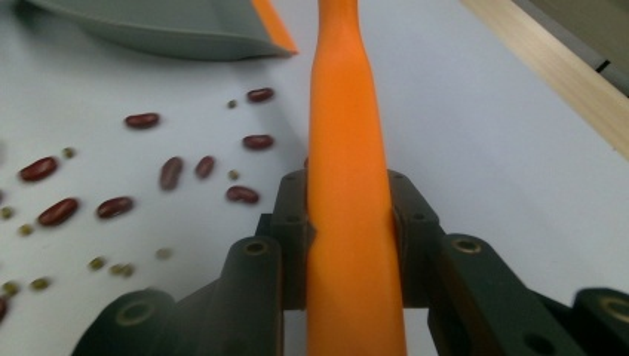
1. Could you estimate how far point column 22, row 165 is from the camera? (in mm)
147 mm
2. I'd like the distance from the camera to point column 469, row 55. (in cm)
23.8 cm
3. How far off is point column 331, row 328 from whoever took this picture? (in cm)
6.9 cm
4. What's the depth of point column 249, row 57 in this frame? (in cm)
20.4 cm
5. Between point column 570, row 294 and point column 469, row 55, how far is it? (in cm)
17.0 cm
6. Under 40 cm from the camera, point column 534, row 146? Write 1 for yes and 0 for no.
1
